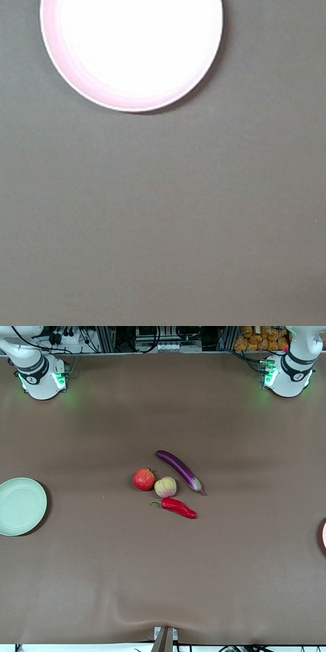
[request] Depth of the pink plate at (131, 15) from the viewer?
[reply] 619 mm
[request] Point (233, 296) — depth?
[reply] 625 mm
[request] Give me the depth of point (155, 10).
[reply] 614 mm
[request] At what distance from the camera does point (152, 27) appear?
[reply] 616 mm
